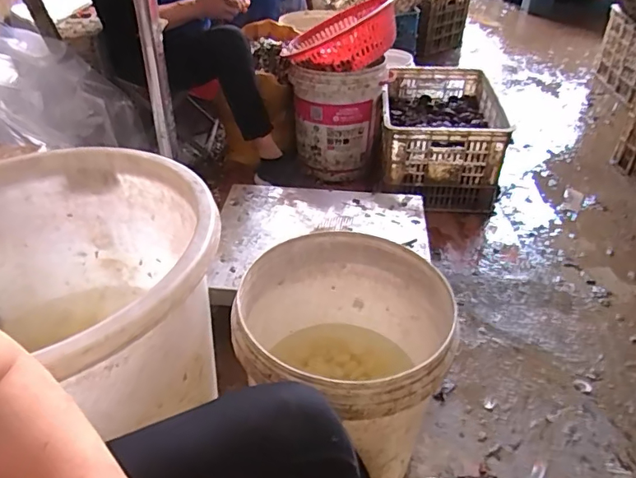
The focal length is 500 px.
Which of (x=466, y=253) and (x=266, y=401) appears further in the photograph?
(x=466, y=253)

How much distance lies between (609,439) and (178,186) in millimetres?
908

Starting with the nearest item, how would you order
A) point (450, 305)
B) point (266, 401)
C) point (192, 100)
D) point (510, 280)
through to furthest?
point (266, 401) → point (450, 305) → point (510, 280) → point (192, 100)

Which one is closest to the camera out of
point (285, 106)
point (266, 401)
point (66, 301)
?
point (266, 401)

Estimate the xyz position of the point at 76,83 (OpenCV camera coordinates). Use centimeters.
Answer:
(-69.2, -44.7, 142.0)

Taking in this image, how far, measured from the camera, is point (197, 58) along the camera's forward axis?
4.919 feet

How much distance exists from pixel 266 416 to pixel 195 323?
22.4cm

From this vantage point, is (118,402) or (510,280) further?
(510,280)

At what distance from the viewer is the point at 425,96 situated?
1853 mm

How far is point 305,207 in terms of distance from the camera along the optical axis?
1365 mm

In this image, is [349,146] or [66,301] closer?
[66,301]

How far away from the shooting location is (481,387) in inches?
41.04

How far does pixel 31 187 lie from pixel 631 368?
122.6 cm

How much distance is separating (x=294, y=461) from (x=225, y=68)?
1.314 metres

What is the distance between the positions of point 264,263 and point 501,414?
23.11 inches

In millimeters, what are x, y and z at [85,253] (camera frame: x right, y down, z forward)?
(-402, 26, 854)

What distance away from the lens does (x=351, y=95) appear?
1.495 metres

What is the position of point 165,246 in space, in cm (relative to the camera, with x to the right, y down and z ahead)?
(-25.7, 1.2, 83.9)

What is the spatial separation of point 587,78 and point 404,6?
97.5 centimetres

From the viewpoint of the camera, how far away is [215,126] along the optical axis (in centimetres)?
206.2

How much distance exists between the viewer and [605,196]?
5.828ft

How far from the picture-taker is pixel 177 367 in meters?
0.615

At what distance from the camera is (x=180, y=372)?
0.623m
